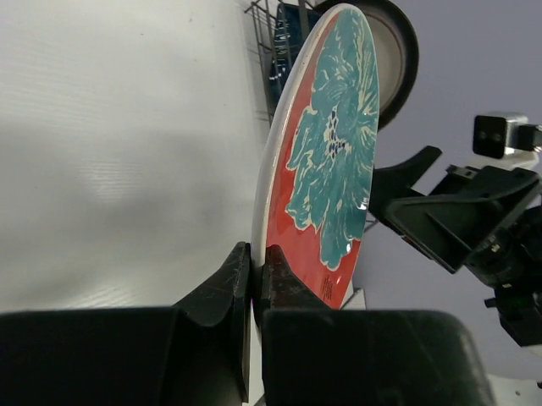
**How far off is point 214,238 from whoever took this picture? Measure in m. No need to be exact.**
I'd estimate 0.40 m.

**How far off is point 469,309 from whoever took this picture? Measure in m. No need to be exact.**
I'd estimate 0.76 m.

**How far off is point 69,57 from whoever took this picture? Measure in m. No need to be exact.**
I'd estimate 0.27 m.

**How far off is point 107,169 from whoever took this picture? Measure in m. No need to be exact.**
I'd estimate 0.29 m.

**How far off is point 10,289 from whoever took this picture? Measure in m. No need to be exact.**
I'd estimate 0.22 m.

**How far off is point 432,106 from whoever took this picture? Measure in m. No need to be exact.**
I'd estimate 0.74 m.

